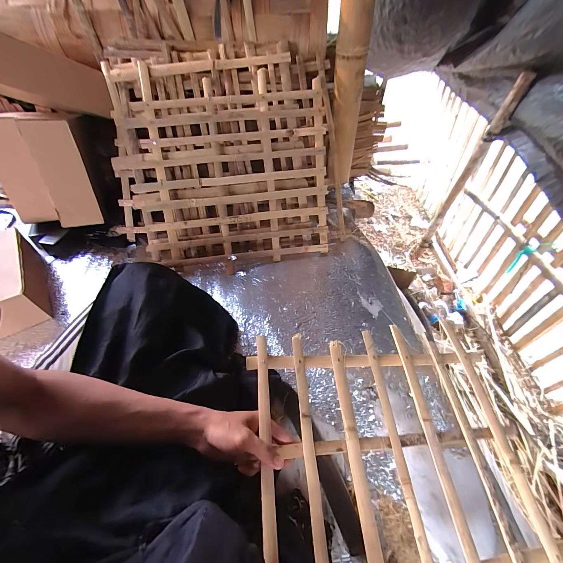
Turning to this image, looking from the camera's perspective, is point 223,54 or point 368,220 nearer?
point 223,54

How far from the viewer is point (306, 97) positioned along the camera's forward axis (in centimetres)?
68.9

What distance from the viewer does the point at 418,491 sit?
432mm

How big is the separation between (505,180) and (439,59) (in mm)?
756

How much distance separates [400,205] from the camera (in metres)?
2.01

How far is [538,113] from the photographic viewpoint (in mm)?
940

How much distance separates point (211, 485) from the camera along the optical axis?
1.204 feet

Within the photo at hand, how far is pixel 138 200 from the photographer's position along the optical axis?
2.433 ft

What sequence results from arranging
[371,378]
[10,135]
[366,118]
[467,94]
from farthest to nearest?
[467,94], [366,118], [10,135], [371,378]

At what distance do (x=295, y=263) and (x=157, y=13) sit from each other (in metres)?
0.70

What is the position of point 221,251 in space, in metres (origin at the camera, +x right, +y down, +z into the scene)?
(-0.178, -0.089, 0.794)

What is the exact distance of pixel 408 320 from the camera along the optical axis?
0.64 meters

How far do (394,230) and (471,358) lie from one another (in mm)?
1454

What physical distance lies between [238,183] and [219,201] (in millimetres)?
71

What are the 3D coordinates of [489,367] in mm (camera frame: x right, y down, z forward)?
(871, 362, 1128)

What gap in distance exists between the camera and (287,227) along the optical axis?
77.1 cm

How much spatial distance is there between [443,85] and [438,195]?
0.67m

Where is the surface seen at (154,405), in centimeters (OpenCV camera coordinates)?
(-18.1, 17.7, 38.4)

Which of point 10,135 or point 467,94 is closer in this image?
point 10,135

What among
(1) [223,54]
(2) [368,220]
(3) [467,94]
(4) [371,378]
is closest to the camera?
(4) [371,378]

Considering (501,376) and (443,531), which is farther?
(501,376)

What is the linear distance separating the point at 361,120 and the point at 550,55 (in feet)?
2.01

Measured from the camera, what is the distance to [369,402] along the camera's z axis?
498 millimetres
